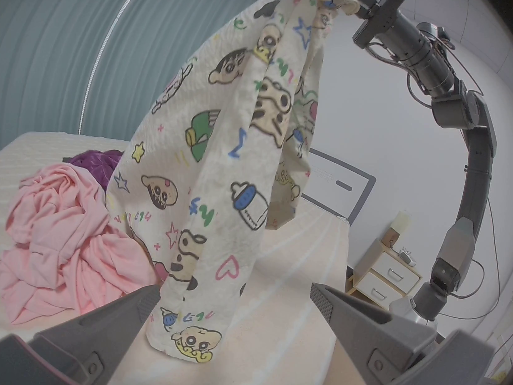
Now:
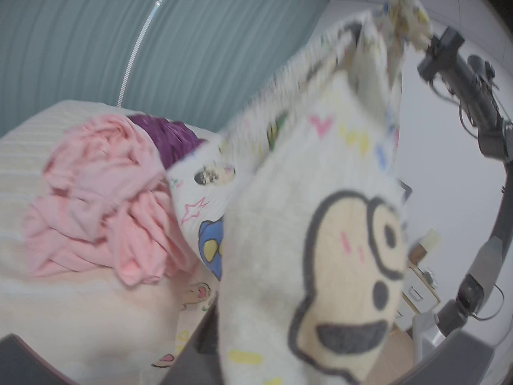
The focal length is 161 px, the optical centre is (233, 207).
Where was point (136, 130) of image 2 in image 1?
[81, 176]
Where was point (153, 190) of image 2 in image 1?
[102, 233]
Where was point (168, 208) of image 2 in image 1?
[117, 247]
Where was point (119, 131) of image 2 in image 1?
[66, 179]
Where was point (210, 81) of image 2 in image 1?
hidden
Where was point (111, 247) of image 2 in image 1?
[71, 292]
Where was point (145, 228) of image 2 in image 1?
[97, 271]
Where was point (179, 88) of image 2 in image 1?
[139, 107]
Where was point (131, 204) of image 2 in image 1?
[83, 250]
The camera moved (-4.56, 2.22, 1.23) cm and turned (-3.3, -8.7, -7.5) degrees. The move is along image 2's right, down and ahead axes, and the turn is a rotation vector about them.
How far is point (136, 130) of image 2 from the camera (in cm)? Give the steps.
Match in image 1: (81, 176)
Lens distortion: too large to triangulate
Depth ≈ 18.0 cm
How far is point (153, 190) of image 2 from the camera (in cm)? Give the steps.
Match in image 1: (102, 233)
Lens distortion: too large to triangulate
Depth ≈ 17.0 cm
